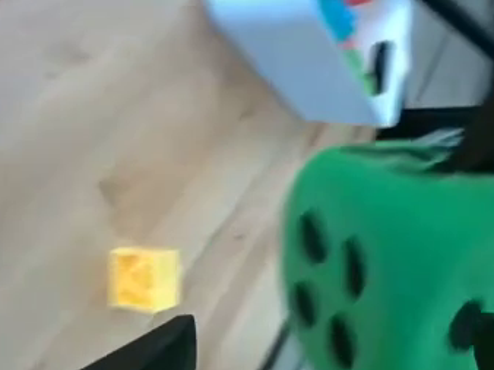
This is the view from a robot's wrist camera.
> Seen from the camera, in which direction would pushing the green dotted foam die at x=418, y=247 sideways never bring it nearer to the yellow brick at x=142, y=268: right or left?
right
> Which direction would be a mistaken instruction for sliding from the yellow brick at x=142, y=268 over to the green dotted foam die at x=418, y=247 in this image, left or right?
left
